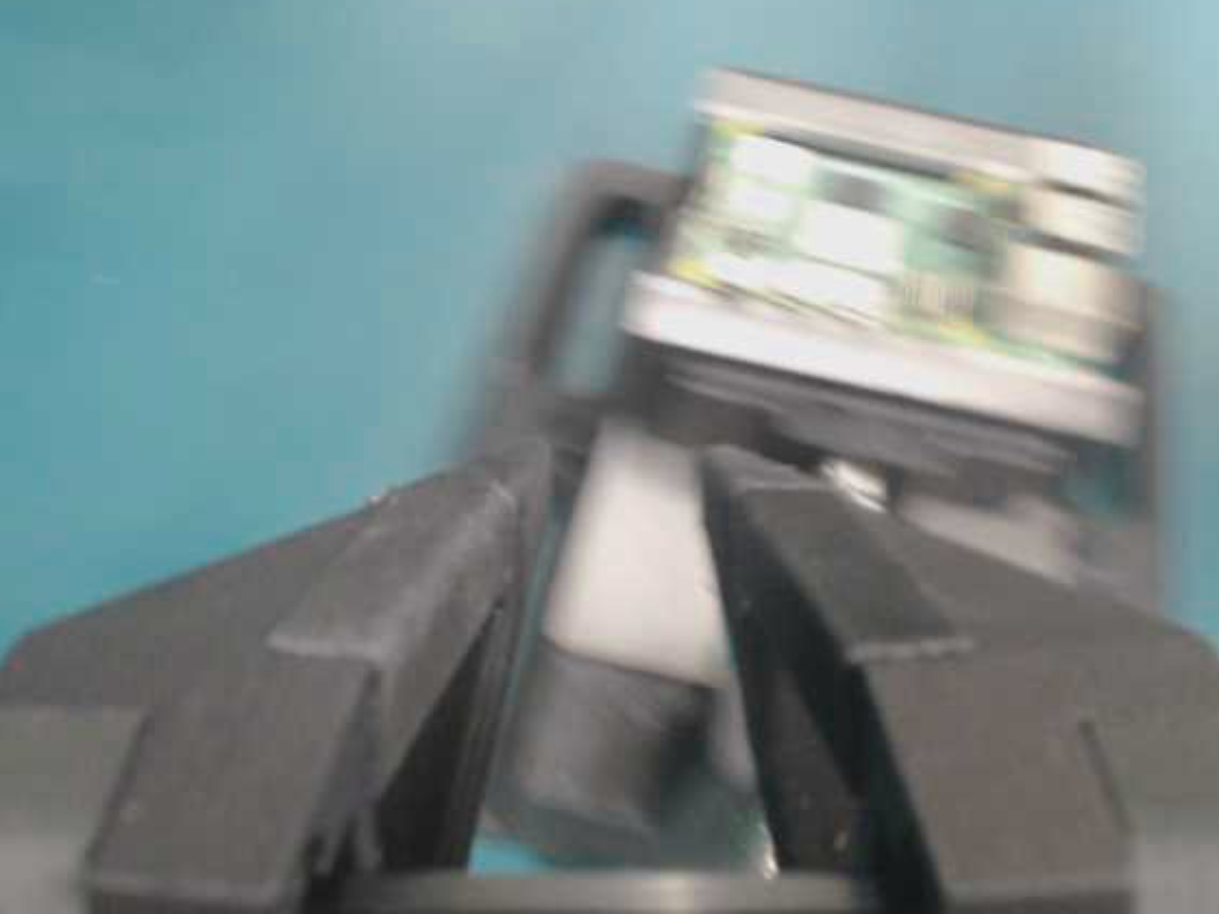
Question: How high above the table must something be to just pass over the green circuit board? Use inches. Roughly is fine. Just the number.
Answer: 2

